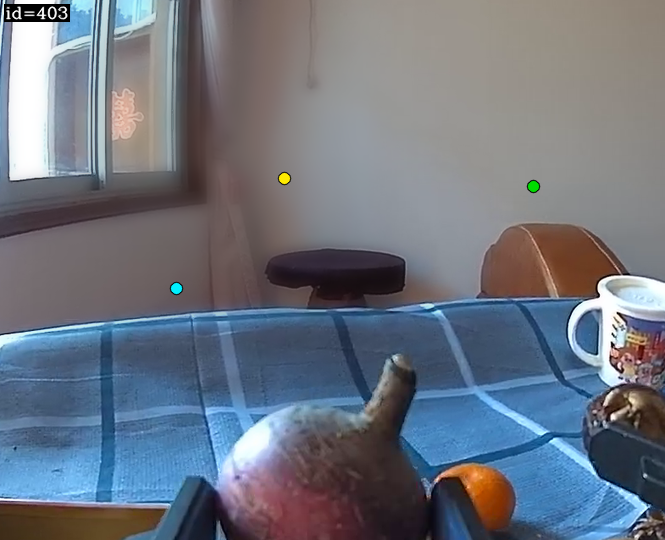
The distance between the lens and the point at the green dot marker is 2.4 m.
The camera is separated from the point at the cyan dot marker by 2.2 m.
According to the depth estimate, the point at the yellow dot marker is 2.7 m from the camera.
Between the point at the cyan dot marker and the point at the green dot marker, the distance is 1.8 m.
